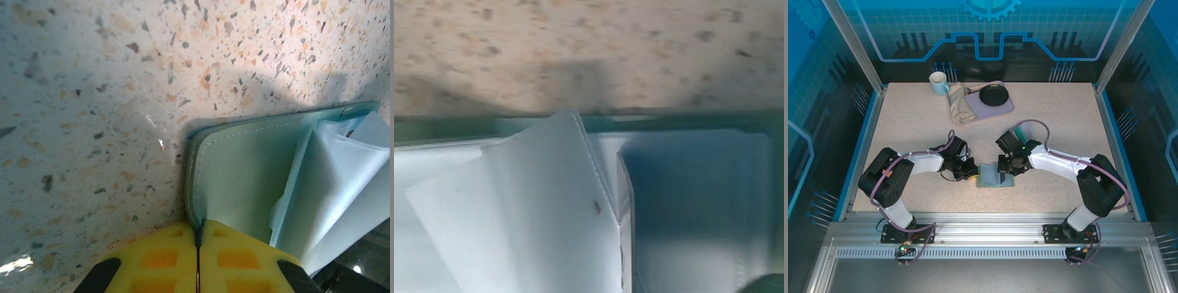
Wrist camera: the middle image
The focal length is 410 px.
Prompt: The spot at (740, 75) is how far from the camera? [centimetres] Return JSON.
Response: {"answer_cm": 11.7}

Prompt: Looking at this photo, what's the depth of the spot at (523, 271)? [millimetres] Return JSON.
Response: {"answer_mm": 142}

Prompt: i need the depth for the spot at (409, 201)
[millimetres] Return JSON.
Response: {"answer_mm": 149}

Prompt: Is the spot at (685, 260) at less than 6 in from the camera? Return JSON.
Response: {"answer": true}

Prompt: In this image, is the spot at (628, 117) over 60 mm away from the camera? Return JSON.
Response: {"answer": true}

